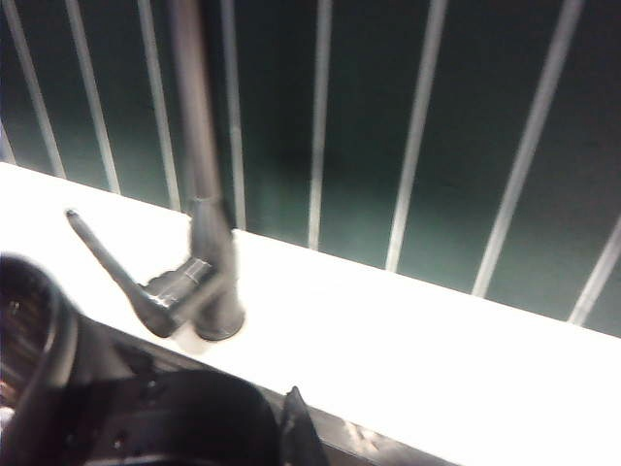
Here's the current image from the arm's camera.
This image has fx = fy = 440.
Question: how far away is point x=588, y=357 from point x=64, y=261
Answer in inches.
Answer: 20.4 inches

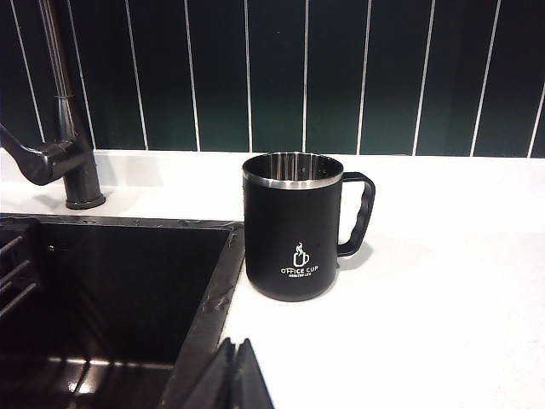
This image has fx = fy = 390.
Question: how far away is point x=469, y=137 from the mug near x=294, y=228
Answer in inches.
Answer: 14.1 inches

